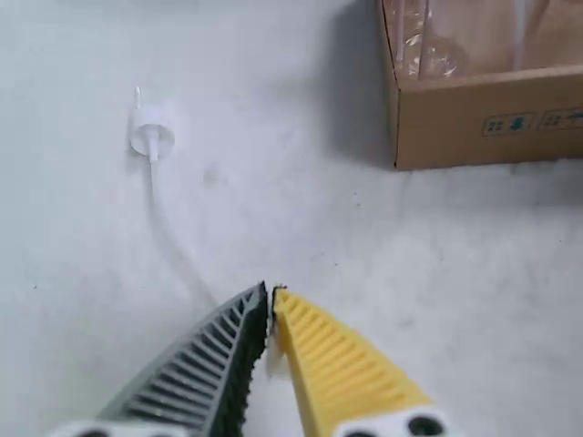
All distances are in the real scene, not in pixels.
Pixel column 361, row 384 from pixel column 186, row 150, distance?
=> Roughly 191 millimetres.
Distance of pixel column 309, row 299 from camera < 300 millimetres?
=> Yes.
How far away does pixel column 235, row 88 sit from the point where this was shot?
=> Roughly 265 millimetres.
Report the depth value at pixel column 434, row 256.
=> Roughly 190 millimetres.
